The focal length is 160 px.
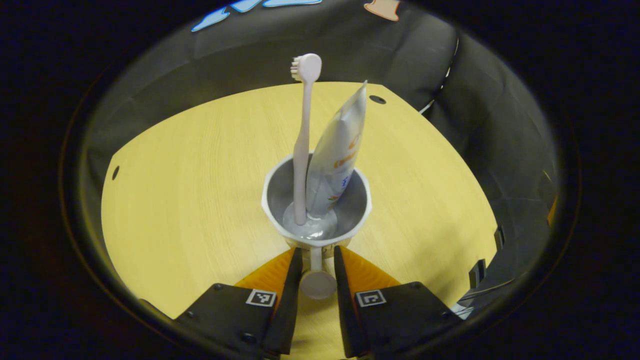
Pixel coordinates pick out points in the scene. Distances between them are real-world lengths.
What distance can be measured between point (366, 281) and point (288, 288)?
0.048 metres

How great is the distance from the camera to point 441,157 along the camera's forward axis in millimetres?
304

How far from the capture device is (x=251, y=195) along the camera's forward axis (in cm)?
21.2

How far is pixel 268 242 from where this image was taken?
185 millimetres

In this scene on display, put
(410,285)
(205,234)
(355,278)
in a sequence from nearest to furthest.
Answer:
(410,285) < (355,278) < (205,234)

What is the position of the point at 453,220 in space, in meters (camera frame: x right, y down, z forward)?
(0.271, 0.084, 0.230)

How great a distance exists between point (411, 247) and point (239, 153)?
0.336 meters

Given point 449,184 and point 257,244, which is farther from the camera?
point 449,184

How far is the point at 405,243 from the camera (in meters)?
0.205

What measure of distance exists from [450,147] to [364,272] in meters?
0.463

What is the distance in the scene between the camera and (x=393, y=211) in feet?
0.740

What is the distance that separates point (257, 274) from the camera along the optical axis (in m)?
0.088

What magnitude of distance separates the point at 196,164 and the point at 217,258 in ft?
0.620

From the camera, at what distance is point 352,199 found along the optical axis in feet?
0.448

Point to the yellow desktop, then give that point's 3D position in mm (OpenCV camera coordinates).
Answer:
[200, 165], at (-215, -38, 229)

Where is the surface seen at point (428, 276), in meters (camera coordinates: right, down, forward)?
(0.185, 0.178, 0.180)

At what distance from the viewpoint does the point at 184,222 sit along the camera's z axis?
0.174m

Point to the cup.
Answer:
(311, 231)

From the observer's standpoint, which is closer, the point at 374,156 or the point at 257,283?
the point at 257,283
